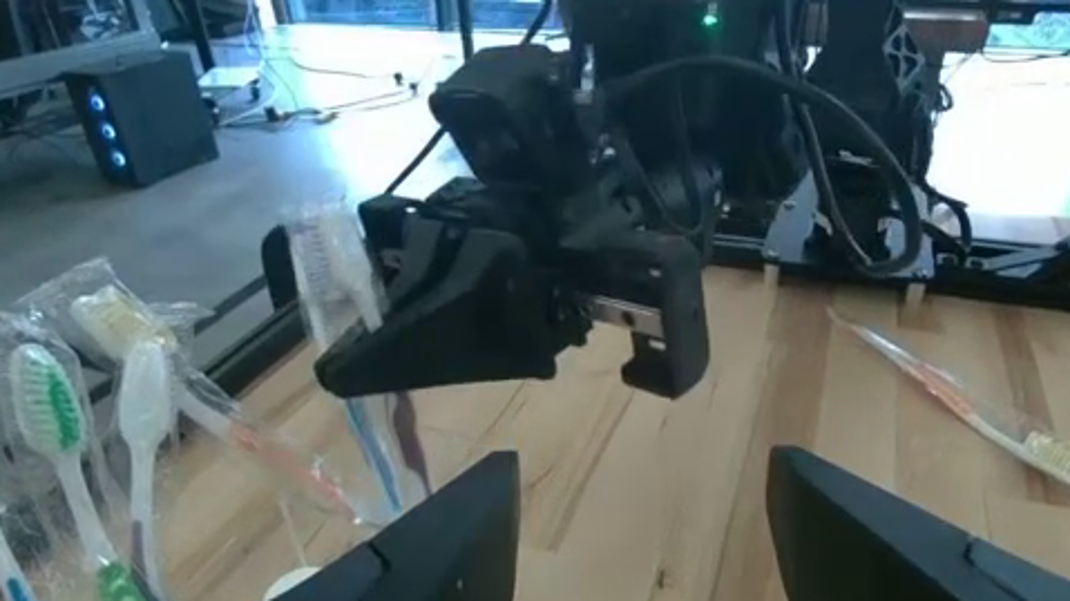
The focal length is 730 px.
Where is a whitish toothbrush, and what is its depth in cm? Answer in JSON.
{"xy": [146, 383], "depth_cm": 21.9}
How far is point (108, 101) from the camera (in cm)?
297.5
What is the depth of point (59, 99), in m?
3.408
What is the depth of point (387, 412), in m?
0.311
